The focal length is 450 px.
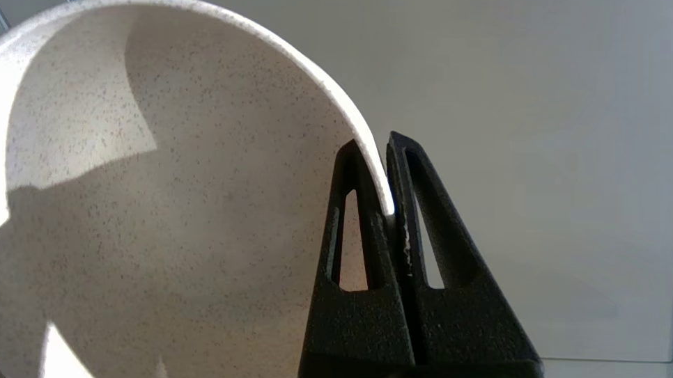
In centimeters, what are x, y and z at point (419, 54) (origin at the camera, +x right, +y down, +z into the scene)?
(3.9, -6.4, 21.3)

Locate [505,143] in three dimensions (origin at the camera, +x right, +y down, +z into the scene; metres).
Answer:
(0.085, -0.023, 0.227)

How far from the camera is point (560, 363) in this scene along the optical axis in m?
0.30

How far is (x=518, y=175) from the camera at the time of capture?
23.5 cm

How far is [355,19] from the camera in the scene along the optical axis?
211 mm

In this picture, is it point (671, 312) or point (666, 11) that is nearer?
point (666, 11)

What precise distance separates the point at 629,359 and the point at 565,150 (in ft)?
0.53

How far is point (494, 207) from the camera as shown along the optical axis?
9.80 inches

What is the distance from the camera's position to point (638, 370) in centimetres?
29.0

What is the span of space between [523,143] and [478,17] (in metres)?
0.07

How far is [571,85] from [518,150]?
40 millimetres

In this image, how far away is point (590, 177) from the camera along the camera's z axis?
8.88 inches

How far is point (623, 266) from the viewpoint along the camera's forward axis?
0.820 feet

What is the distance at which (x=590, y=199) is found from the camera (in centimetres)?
23.2

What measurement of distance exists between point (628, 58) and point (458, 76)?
0.238 ft

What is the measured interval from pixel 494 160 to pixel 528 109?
3.2cm

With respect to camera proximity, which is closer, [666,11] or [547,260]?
[666,11]

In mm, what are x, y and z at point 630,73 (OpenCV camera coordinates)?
(130, -51, 194)

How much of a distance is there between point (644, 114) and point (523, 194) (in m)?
0.07

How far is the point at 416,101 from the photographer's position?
8.93 inches
